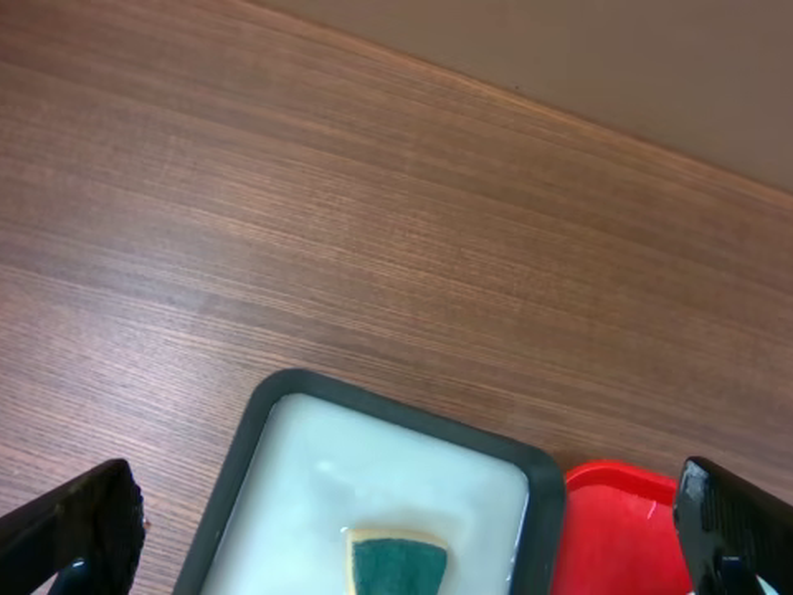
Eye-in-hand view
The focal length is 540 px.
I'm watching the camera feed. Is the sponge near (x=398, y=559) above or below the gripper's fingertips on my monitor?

Below

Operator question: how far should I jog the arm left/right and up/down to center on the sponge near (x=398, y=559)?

Left: 0.5 cm, down: 18.1 cm

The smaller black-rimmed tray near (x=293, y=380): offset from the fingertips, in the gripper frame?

Left: 7.3 cm, down: 12.3 cm, forward: 21.0 cm

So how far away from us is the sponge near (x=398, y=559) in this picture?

28.8 cm

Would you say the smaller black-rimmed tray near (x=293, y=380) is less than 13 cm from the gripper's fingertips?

No

